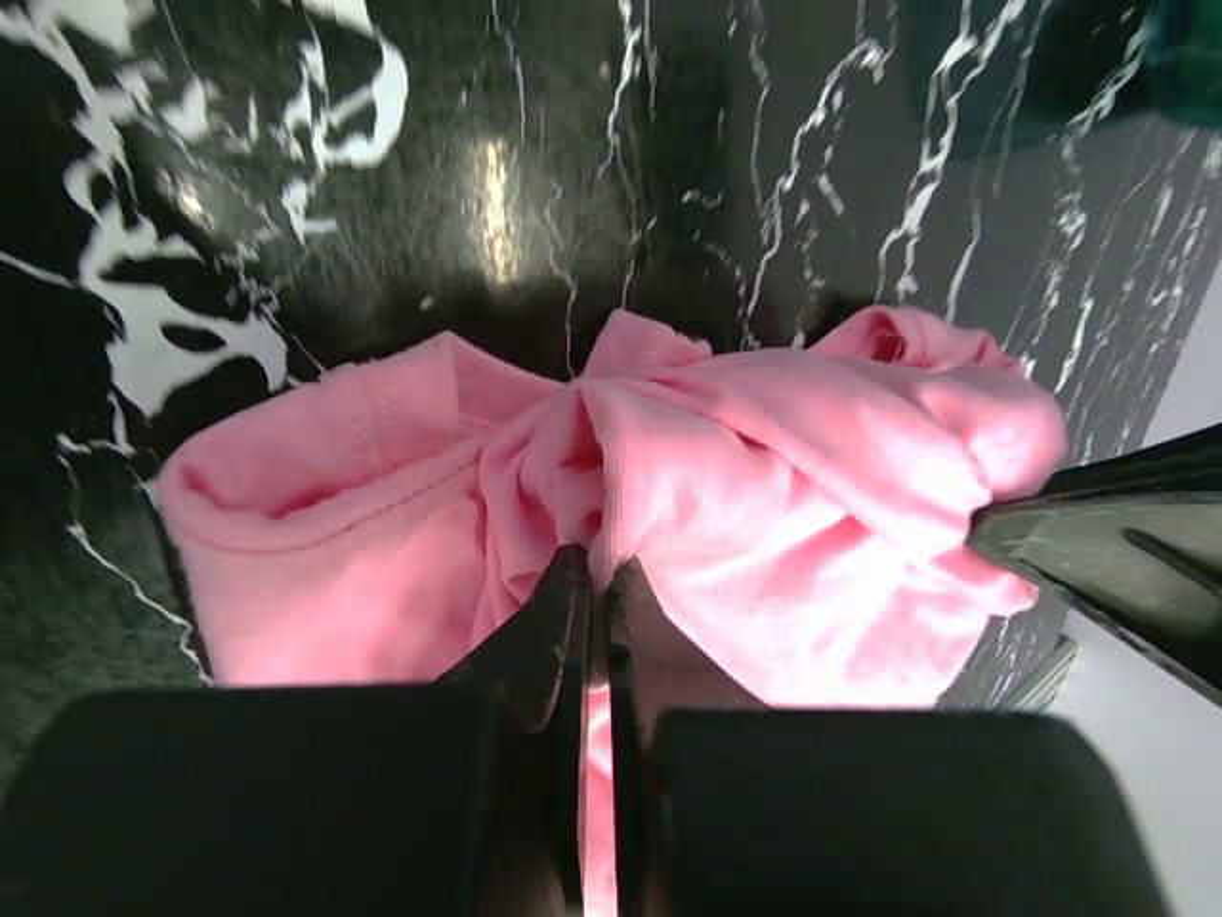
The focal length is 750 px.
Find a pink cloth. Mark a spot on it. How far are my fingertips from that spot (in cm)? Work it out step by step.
Where the fingertips would meet: pixel (604, 562), depth ≈ 14.9 cm
Pink cloth: pixel (371, 516), depth ≈ 14.4 cm
Forward = object depth - fingertip depth = 14.4 - 14.9 = -0.5 cm
Right of the fingertips ≈ -4.5 cm
Down from the fingertips ≈ -0.9 cm
Total distance = √(forward² + right² + down²) = √((-0.5)² + (-4.5)² + (-0.9)²) = 4.6 cm
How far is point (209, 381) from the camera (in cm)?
13.0
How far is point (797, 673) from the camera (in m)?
0.181
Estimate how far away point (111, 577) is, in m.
0.133
